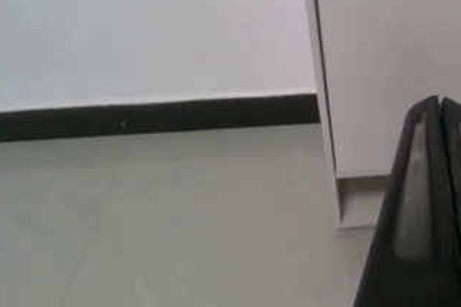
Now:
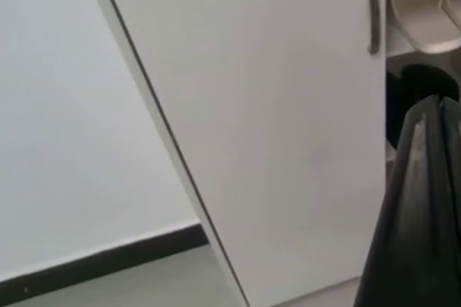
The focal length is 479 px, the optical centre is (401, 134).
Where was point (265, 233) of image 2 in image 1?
[379, 51]
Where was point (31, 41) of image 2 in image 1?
out of view
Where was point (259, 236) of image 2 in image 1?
[372, 53]
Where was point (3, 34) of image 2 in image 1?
out of view
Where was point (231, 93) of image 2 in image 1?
out of view
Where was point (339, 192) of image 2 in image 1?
out of view
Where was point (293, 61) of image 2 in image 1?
out of view
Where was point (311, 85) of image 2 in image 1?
out of view
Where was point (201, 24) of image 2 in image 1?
out of view
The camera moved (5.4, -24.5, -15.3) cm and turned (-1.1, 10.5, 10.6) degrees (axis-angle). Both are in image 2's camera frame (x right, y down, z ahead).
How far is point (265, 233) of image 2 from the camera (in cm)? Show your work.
Same point in image 1: (379, 51)
Lens distortion: small
With the camera's turn undone = (379, 51) rotated by (1.1, -10.5, -10.6) degrees = (273, 53)
Parallax in y = 53 - 233 = -180 px
Pixels from centre = 53 - 134 = -81 px
Depth = (focal length * move down - pixels from centre * move ahead) / parallax = (479 * (-24.5) - (-81) * (-15.3)) / (-180) = (-11735.5 - 1239.3) / (-180) = -12974.8 / (-180) = 72.1 cm
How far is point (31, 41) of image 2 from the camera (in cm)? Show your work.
Same point in image 1: out of view, so can't triangulate
Depth ~ 69.4 cm
